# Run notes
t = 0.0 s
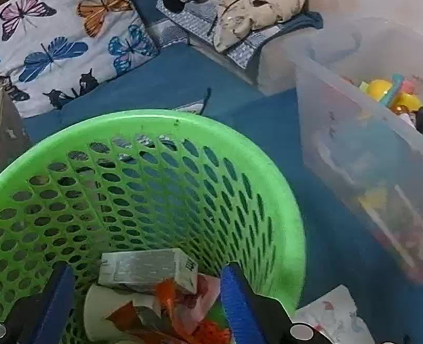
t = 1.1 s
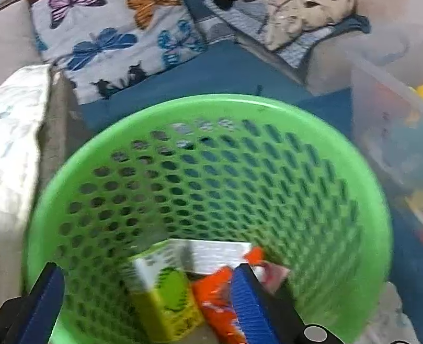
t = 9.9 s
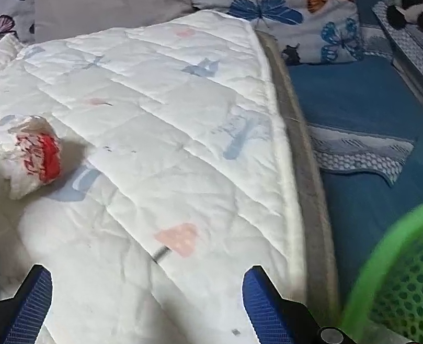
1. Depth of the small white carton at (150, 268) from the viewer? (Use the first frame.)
13.7 in
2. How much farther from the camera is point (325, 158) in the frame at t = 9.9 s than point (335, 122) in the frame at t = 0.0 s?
7.6 in
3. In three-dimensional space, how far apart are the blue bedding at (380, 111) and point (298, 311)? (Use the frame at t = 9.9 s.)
34.7 in
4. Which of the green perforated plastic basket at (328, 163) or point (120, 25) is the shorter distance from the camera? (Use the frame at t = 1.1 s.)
The green perforated plastic basket at (328, 163)
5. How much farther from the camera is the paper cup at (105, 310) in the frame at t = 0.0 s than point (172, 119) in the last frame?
2.1 in
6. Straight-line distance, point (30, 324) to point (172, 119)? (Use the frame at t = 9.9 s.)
8.9 in
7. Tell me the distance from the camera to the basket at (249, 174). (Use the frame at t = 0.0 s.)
10.1 in
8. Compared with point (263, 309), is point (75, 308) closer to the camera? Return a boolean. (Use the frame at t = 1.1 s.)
False
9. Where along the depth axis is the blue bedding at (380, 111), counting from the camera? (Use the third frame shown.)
32.0 in
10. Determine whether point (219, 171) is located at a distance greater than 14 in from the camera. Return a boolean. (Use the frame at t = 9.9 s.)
False
